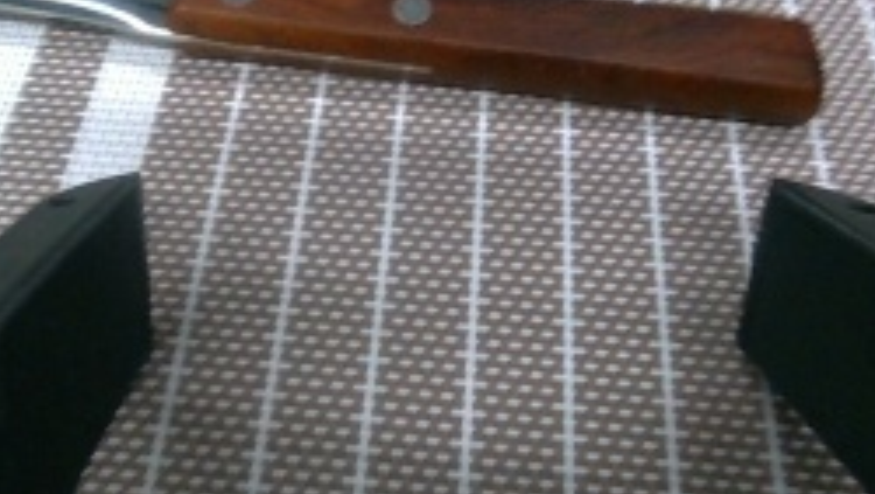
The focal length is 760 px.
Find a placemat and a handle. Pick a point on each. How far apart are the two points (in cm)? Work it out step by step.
Placemat: pixel (449, 415), depth ≈ 9.7 cm
Handle: pixel (666, 57), depth ≈ 11.1 cm
Offset across the image ≈ 5.8 cm
Depth offset = 11.1 - 9.7 = 1.4 cm
Distance = √(offset across the image² + depth offset²) = √(5.8² + 1.4²) = 6.0 cm
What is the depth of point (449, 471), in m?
0.094
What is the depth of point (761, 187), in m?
0.112
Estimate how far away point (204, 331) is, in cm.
10.2
